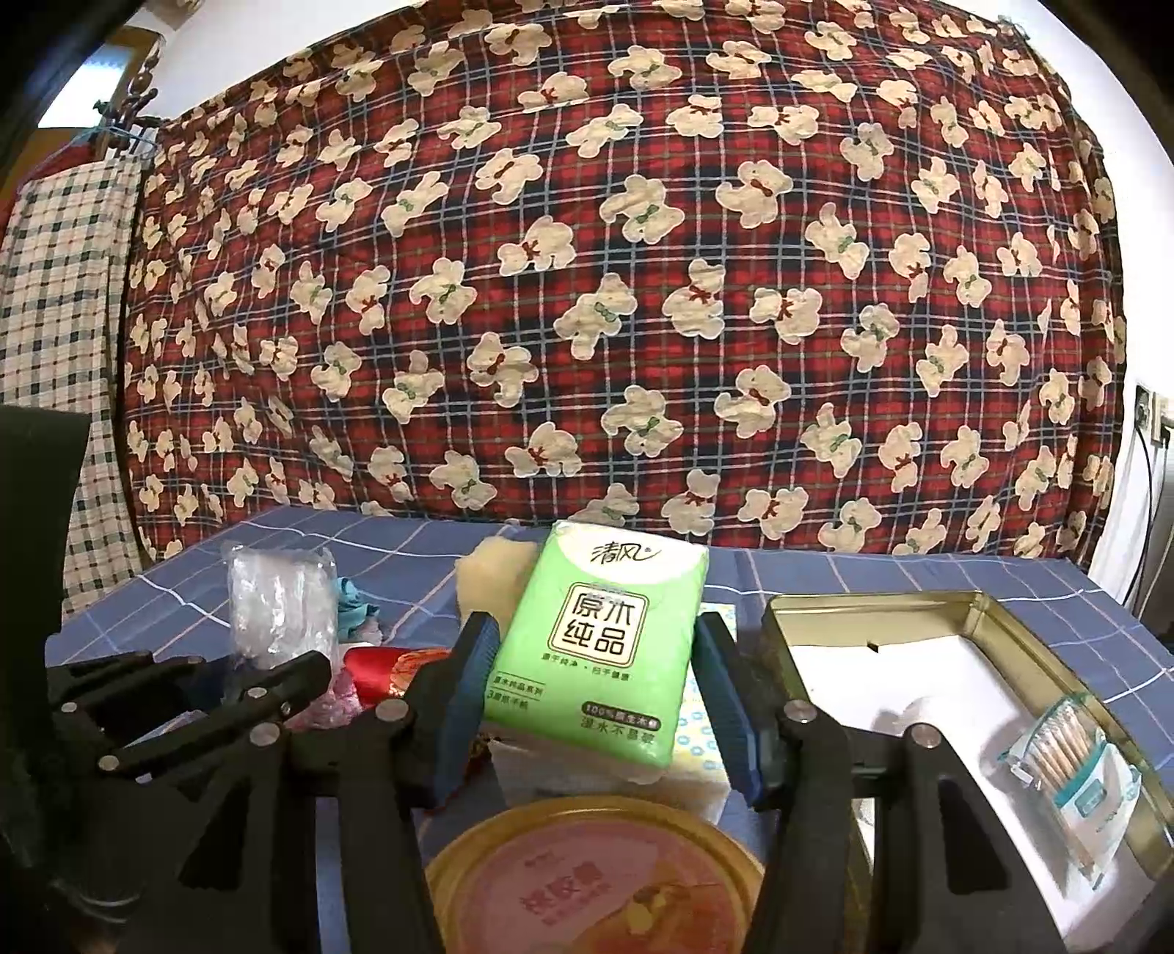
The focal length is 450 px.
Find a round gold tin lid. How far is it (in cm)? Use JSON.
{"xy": [560, 875], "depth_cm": 9.6}
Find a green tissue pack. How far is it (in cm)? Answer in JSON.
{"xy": [593, 657], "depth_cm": 10.5}
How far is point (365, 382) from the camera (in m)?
0.44
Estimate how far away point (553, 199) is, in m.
0.35
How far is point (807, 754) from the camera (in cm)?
6.2
